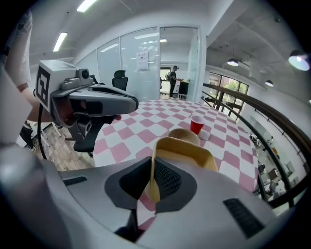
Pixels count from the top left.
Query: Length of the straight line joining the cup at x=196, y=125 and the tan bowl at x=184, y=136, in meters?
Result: Taking depth into account, the cup at x=196, y=125 and the tan bowl at x=184, y=136 are 0.073 meters apart.
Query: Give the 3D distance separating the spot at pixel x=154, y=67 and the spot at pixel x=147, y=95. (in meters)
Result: Between the spot at pixel x=154, y=67 and the spot at pixel x=147, y=95, the distance is 0.767 meters.
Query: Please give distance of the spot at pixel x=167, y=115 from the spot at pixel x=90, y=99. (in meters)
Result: The distance from the spot at pixel x=167, y=115 to the spot at pixel x=90, y=99 is 0.465 meters.
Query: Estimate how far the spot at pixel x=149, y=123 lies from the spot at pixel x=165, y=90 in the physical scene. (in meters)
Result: The actual distance between the spot at pixel x=165, y=90 and the spot at pixel x=149, y=123 is close to 4.603 meters.
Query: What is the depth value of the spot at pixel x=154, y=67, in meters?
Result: In camera coordinates, the spot at pixel x=154, y=67 has a depth of 1.546 meters.
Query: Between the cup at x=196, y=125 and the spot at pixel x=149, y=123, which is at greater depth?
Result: In this photo, of the cup at x=196, y=125 and the spot at pixel x=149, y=123, the more distant one is the spot at pixel x=149, y=123.
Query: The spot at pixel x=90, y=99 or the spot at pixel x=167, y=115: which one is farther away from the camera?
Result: Of the spot at pixel x=90, y=99 and the spot at pixel x=167, y=115, the more remote from the camera is the spot at pixel x=167, y=115.
